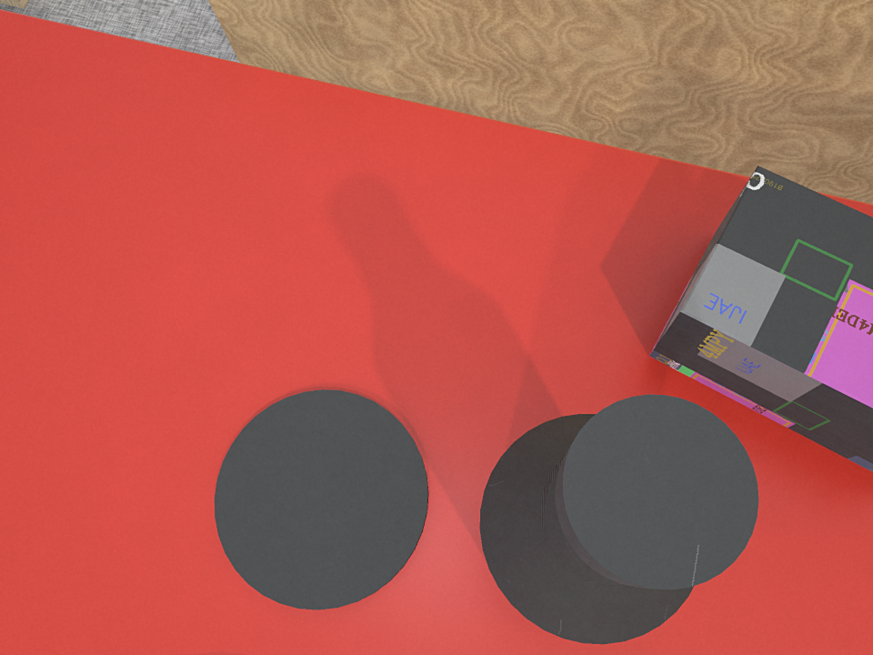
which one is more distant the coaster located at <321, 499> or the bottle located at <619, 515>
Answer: coaster
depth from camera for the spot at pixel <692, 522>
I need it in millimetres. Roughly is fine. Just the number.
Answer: 122
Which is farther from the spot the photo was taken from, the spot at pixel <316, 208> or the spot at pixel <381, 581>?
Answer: spot at pixel <316, 208>
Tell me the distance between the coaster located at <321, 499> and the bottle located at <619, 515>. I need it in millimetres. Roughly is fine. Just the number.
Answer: 248
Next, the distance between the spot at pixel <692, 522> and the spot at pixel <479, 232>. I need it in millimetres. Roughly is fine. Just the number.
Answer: 279
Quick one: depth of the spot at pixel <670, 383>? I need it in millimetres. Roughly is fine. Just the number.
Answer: 360
